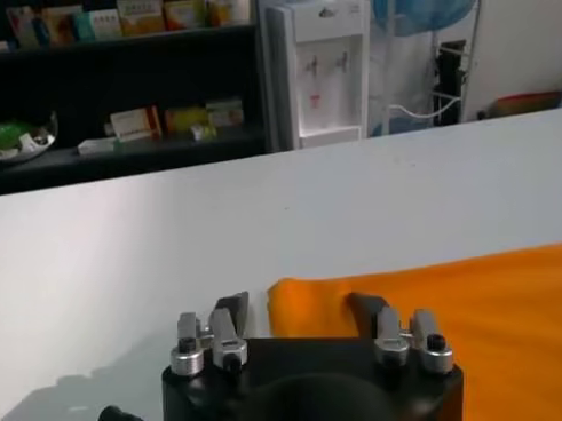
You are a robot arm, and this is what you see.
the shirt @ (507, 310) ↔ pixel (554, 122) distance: 0.331 meters
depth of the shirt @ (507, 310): 0.213 meters
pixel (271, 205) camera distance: 0.335 meters
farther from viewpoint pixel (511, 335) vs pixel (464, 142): pixel (464, 142)
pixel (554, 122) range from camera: 0.433 meters
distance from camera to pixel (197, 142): 1.436 meters
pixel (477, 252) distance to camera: 0.258 meters
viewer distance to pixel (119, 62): 1.472 meters
